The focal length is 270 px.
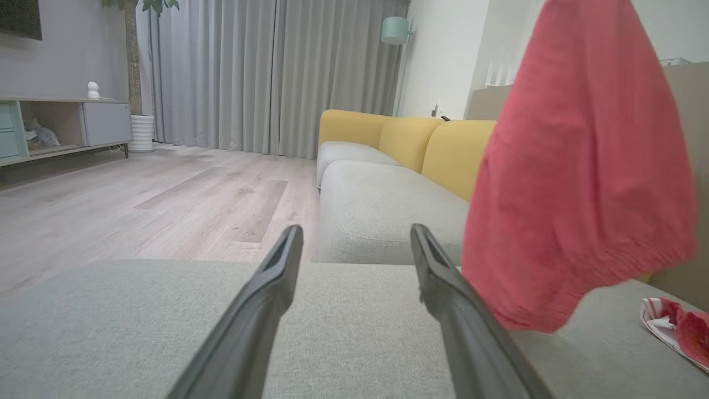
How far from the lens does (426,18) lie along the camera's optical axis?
2.589 m

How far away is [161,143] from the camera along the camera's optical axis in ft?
10.718

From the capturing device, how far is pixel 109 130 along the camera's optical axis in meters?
2.058

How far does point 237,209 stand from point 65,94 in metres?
1.875

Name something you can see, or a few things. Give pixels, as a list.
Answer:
- red-and-white cloth (673, 333)

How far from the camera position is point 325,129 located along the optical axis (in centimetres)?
291.2

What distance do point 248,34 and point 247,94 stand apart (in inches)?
25.87

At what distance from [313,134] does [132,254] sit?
9.158ft

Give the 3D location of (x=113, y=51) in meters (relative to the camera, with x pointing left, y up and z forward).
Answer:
(2.272, 1.516, 2.411)

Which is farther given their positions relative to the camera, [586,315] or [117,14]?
[117,14]

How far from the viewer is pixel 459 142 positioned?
4.242ft

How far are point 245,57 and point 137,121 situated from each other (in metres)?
1.390

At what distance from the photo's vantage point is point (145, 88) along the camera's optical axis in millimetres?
2958

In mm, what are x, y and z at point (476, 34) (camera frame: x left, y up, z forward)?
(-790, 1157, 1724)

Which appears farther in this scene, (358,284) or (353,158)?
(353,158)

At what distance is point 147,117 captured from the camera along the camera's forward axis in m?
2.560

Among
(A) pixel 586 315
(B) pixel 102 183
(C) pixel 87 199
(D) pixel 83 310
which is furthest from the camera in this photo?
(B) pixel 102 183

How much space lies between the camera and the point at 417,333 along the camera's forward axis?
29.2cm
